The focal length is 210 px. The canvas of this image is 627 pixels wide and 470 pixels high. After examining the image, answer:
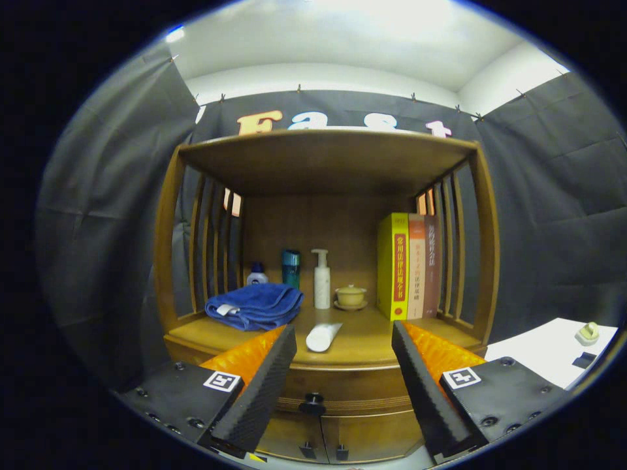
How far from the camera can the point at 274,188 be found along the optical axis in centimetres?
66.2

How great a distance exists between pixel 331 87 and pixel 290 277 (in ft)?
6.818

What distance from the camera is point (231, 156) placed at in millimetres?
419

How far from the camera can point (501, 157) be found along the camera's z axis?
1.175 metres

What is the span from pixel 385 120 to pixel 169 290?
1.745m

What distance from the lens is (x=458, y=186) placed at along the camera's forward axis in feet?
1.335

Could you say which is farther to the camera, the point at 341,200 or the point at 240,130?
the point at 240,130

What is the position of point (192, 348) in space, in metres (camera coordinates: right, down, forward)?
(-0.230, 0.227, 0.289)

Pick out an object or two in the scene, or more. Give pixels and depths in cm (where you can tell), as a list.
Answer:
- white pump bottle (321, 279): 63.9 cm
- small white bottle (257, 274): 65.4 cm
- small dark knob (312, 405)
- folded blue towel (255, 305): 42.6 cm
- white table (550, 349)
- white tube (323, 337): 32.3 cm

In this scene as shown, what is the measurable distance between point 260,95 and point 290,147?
1767mm

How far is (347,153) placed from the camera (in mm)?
411

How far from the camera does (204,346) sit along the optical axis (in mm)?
300

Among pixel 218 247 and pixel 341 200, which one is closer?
pixel 218 247

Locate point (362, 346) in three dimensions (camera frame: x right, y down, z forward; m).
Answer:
(0.080, 0.228, 0.326)

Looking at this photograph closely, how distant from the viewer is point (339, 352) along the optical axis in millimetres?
308

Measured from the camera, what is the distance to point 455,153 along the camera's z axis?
34.0cm

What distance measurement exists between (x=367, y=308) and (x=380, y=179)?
1.443 ft

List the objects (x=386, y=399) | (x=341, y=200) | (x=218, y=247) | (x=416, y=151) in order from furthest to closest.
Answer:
(x=341, y=200), (x=218, y=247), (x=416, y=151), (x=386, y=399)
